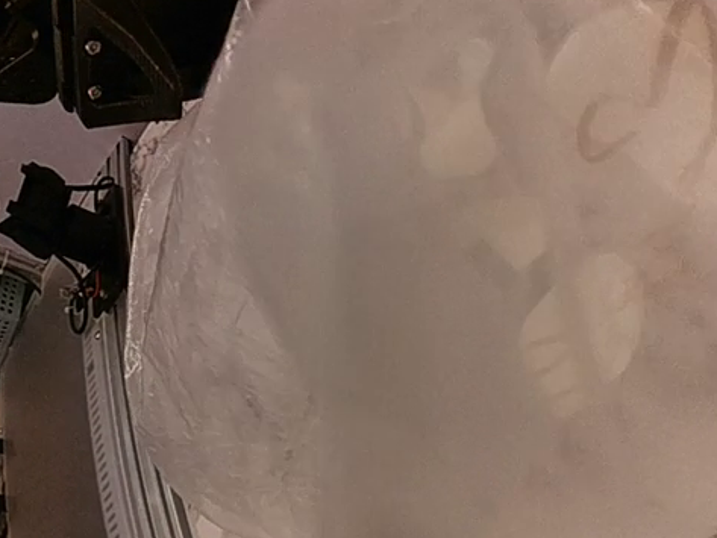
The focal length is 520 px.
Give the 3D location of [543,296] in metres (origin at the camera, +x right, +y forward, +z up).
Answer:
(0.085, 0.231, -0.012)

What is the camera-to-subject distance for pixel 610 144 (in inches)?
9.11

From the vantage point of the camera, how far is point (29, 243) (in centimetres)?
51.1

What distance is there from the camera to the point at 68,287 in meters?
0.656

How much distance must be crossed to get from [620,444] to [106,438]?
18.03 inches

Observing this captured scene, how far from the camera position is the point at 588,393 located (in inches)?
7.92

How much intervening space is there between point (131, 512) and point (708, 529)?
0.423 metres

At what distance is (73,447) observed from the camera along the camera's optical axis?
50.7 cm

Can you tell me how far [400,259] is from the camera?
0.894 feet

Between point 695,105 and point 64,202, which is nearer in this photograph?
point 695,105

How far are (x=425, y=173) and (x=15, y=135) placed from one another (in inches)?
27.63

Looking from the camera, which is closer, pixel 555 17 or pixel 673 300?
pixel 673 300

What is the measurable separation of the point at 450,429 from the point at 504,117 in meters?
0.168

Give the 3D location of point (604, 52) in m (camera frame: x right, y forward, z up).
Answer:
(0.133, 0.250, 0.122)

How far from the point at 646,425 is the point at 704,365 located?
3.4 centimetres

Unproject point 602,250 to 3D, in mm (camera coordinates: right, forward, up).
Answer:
(110, 218, 9)

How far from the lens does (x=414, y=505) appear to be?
9.05 inches

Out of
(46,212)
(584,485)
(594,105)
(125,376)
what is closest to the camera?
(584,485)

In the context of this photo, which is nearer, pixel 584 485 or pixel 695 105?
pixel 584 485

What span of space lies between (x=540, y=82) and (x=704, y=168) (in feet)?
0.351

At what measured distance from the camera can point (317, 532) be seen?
0.817 ft

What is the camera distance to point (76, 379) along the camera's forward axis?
55.2cm

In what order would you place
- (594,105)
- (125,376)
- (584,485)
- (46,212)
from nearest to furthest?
(584,485), (594,105), (125,376), (46,212)
